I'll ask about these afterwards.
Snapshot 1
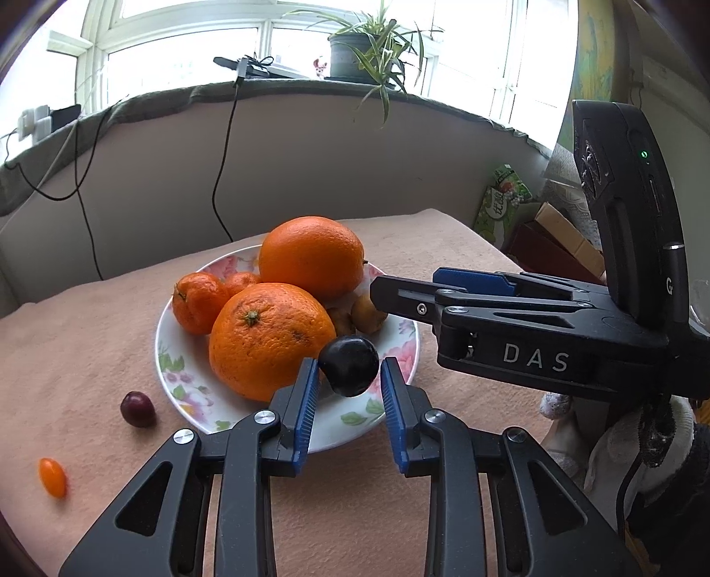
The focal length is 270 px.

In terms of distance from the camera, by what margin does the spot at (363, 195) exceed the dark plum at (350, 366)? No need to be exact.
16 inches.
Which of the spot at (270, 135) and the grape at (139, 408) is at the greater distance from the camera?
The spot at (270, 135).
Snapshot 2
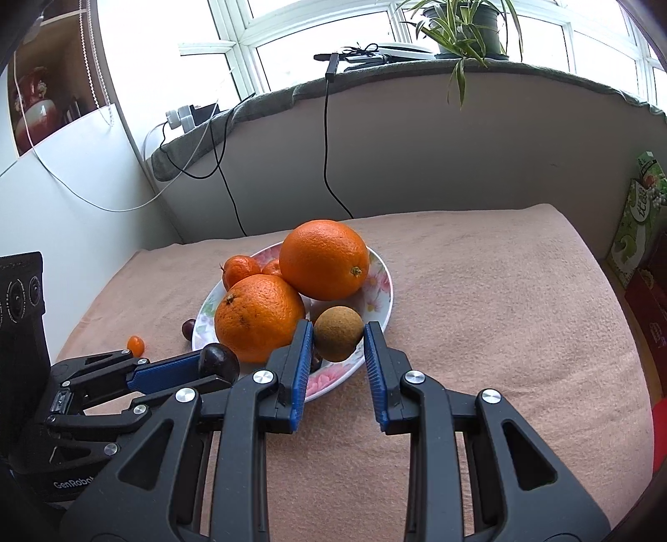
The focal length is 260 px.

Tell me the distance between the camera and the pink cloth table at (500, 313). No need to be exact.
7 inches.
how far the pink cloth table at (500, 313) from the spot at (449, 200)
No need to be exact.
12 inches.
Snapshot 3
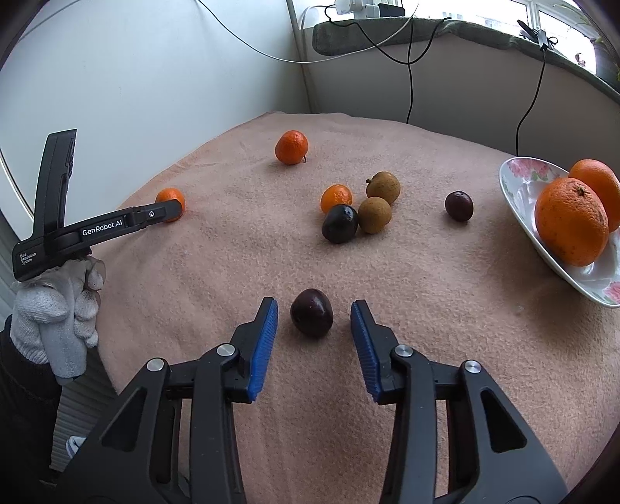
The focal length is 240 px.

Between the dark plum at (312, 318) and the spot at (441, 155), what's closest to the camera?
The dark plum at (312, 318).
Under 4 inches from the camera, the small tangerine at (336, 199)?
No.
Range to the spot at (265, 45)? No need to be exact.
14 inches.
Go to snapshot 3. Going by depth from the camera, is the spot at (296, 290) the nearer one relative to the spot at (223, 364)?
No.
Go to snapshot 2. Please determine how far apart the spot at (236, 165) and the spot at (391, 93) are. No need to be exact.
12 inches.
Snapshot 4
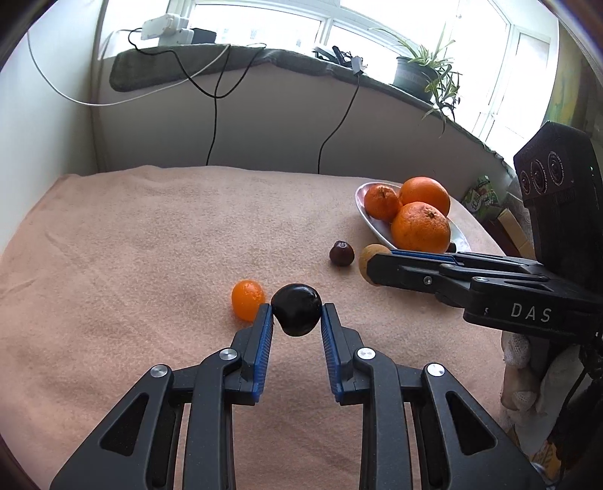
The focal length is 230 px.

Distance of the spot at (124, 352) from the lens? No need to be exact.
4 inches.
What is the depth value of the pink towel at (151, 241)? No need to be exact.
7 inches.
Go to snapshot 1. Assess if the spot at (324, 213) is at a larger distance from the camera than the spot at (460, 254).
Yes.
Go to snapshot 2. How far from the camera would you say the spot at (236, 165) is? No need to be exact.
18 inches.
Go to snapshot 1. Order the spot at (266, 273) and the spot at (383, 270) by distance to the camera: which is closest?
The spot at (266, 273).
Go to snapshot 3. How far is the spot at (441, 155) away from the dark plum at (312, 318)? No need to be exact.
9 inches.
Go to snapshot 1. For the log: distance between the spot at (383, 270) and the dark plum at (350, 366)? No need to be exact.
7 inches.
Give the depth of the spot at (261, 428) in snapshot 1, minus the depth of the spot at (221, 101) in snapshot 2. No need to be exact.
-32 inches.
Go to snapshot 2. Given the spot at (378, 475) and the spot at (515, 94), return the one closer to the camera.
The spot at (378, 475).
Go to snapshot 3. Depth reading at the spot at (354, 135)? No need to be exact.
12 inches.
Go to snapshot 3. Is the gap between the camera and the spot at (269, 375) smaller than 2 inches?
No.
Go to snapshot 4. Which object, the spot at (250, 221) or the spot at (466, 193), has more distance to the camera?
The spot at (466, 193).
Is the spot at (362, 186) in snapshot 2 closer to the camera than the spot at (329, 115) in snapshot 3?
No.
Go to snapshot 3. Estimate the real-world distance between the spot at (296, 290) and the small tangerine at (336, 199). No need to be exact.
3 inches.
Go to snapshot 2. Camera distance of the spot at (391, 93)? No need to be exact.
13 inches.
